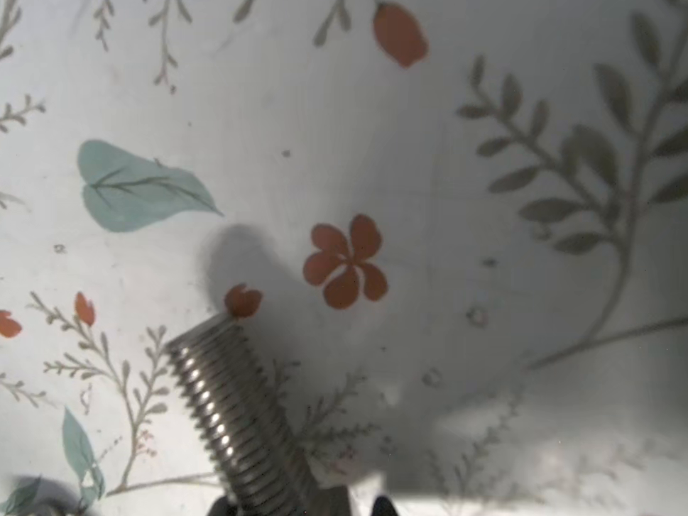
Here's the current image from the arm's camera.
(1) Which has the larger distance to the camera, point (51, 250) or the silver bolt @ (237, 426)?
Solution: Point (51, 250), I'd say.
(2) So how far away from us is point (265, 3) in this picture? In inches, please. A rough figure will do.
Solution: Its depth is about 3 in.
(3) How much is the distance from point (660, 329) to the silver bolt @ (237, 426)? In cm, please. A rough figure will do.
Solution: Somewhere around 7 cm.
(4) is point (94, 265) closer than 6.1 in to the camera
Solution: Yes
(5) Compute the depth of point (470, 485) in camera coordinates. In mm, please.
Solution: About 96 mm.
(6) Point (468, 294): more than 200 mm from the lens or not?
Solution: No
